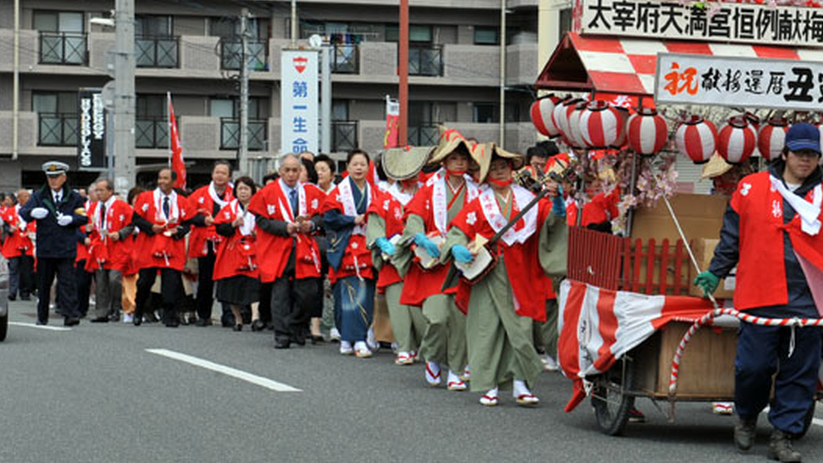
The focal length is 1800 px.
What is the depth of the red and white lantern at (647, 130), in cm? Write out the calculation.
Endpoints: (647, 110), (647, 155)
Actual span ≈ 26.5 cm
Span in pixels = 155 − 110 = 45 px
Distance from the camera = focal length × actual span ÷ span in pixels = 1800 × 26.5 ÷ 45 = 1060.0 cm
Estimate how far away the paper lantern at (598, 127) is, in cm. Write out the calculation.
Endpoints: (575, 126), (625, 126)
Actual span ≈ 29.5 cm
Span in pixels = 625 − 575 = 50 px
Distance from the camera = focal length × actual span ÷ span in pixels = 1800 × 29.5 ÷ 50 = 1062.0 cm
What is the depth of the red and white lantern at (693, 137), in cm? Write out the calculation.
Endpoints: (696, 117), (696, 163)
Actual span ≈ 27.6 cm
Span in pixels = 163 − 117 = 46 px
Distance from the camera = focal length × actual span ÷ span in pixels = 1800 × 27.6 ÷ 46 = 1080.0 cm
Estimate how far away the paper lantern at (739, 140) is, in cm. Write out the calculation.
Endpoints: (737, 116), (737, 164)
Actual span ≈ 28.8 cm
Span in pixels = 164 − 116 = 48 px
Distance from the camera = focal length × actual span ÷ span in pixels = 1800 × 28.8 ÷ 48 = 1080.0 cm
